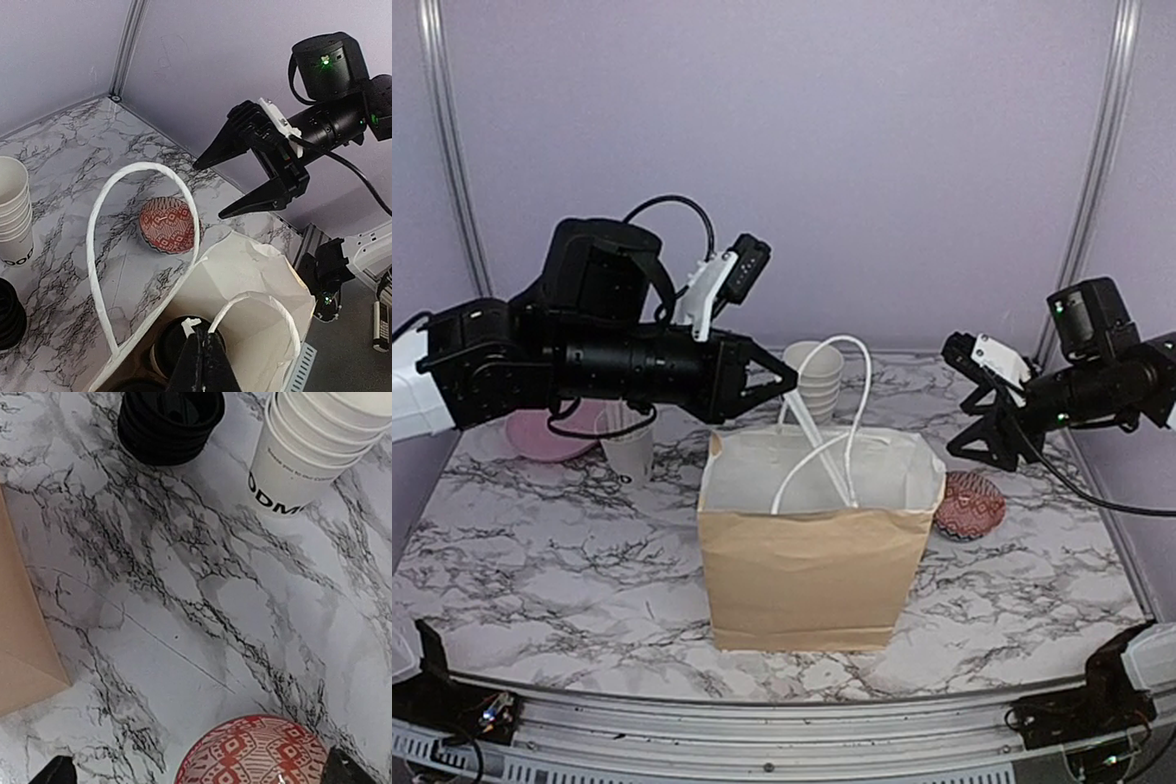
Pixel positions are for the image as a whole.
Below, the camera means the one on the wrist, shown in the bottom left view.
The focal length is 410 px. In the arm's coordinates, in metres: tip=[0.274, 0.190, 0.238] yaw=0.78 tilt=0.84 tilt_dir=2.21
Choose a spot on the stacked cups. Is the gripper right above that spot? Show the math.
Stacked cups: pixel (330, 414)
Spot straight below the gripper: (152, 743)
Offset right in the image ≈ 0.099 m
Offset up in the image ≈ 0.194 m
Image right, in the arm's axes = (cos(yaw), sin(yaw)) = (cos(0.78), sin(0.78)) = (0.711, 0.703)
Image up, in the arm's axes = (-sin(yaw), cos(yaw)) = (-0.703, 0.711)
Move = offset right * image right + offset up * image up = 0.099 * (0.711, 0.703) + 0.194 * (-0.703, 0.711) = (-0.066, 0.208) m
Target = tip + move = (0.274, 0.190) + (-0.066, 0.208) = (0.208, 0.398) m
Length of the move = sqrt((-0.066)^2 + 0.208^2) = 0.218 m
Lined up (within 0.02 m)? 0.218 >= 0.02, so no
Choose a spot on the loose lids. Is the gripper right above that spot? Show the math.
Loose lids: pixel (170, 408)
Spot straight below the gripper: (152, 743)
Offset right in the image ≈ 0.005 m
Offset up in the image ≈ 0.274 m
Image right, in the arm's axes = (cos(yaw), sin(yaw)) = (cos(0.78), sin(0.78)) = (0.711, 0.703)
Image up, in the arm's axes = (-sin(yaw), cos(yaw)) = (-0.703, 0.711)
Move = offset right * image right + offset up * image up = 0.005 * (0.711, 0.703) + 0.274 * (-0.703, 0.711) = (-0.189, 0.198) m
Target = tip + move = (0.274, 0.190) + (-0.189, 0.198) = (0.085, 0.388) m
Length of the move = sqrt((-0.189)^2 + 0.198^2) = 0.274 m
Lined up (within 0.02 m)? 0.274 >= 0.02, so no
